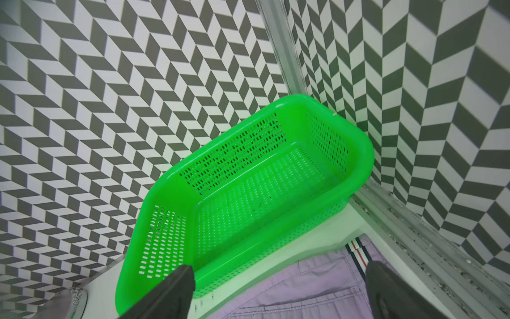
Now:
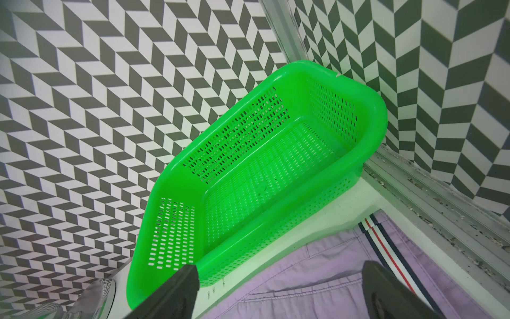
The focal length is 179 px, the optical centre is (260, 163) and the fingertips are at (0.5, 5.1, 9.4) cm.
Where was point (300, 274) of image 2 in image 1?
[290, 289]
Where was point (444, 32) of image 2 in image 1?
[418, 100]
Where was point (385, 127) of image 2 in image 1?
[372, 164]
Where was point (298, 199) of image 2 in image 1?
[296, 218]
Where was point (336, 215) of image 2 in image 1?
[326, 236]
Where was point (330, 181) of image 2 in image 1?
[324, 205]
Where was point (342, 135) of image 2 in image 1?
[334, 164]
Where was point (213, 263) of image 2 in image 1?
[211, 274]
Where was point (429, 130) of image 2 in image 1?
[405, 170]
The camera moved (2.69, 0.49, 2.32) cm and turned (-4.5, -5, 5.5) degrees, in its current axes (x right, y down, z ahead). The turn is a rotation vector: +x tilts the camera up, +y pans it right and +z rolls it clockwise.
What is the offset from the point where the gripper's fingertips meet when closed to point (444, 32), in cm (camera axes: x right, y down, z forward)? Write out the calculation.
In image 1: (418, 100)
Lens distortion: small, but non-square pixels can throw off triangulation
Depth ≈ 14.1 cm
Right of the camera ≈ 14.5 cm
Down from the camera ≈ -9.7 cm
Offset = (right, down, depth) - fingertips = (14.5, -9.7, 14.1) - (0.5, 5.1, 9.4) = (14.0, -14.8, 4.7) cm
Is that point where the fingertips would close? no
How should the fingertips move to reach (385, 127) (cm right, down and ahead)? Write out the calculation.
In image 1: (372, 164)
Lens distortion: small, but non-square pixels can throw off triangulation
Depth ≈ 16.8 cm
Right of the camera ≈ 11.8 cm
Down from the camera ≈ -3.2 cm
Offset = (right, down, depth) - fingertips = (11.8, -3.2, 16.8) - (0.5, 5.1, 9.4) = (11.3, -8.3, 7.4) cm
Is that point where the fingertips would close? no
